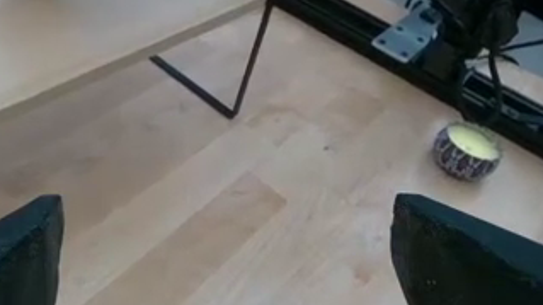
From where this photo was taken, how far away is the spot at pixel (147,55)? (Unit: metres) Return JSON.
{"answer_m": 0.386}
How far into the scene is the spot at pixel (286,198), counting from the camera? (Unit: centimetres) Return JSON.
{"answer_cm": 52.6}
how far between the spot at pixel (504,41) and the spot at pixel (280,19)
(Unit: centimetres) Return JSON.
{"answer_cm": 26.9}
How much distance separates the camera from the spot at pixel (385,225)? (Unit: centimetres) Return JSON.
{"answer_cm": 53.8}
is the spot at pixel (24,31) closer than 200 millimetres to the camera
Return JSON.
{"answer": false}
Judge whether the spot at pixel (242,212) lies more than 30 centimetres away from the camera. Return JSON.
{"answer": true}
